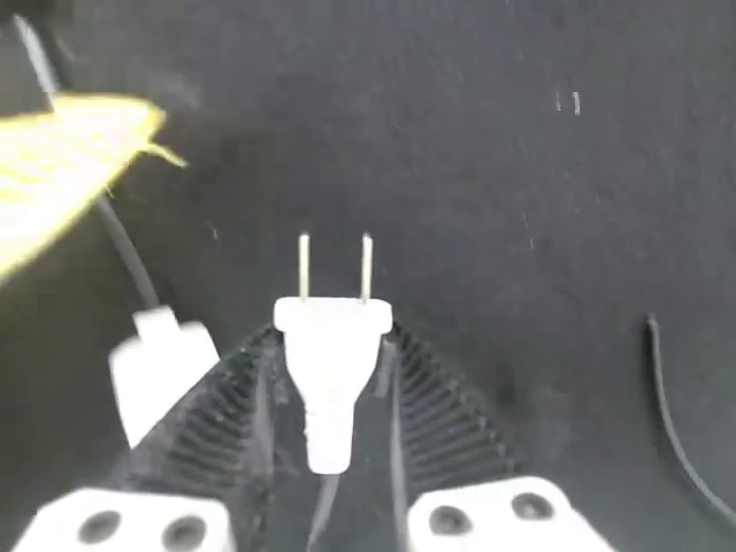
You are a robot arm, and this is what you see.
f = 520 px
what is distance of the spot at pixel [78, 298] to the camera That's 16.7 cm.
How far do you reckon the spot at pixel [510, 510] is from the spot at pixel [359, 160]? 12.0 cm or so.
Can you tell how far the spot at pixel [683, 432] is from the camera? Maybe 19.9 cm.
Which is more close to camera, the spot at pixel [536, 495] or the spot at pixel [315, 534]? It looks like the spot at pixel [536, 495] is nearer.
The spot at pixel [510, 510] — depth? I'd estimate 7.4 cm.
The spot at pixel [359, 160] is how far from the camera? 16.9 cm.
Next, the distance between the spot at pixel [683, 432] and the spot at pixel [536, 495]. Estimated: 15.9 cm.
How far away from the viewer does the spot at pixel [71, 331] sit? Roughly 16.9 cm.
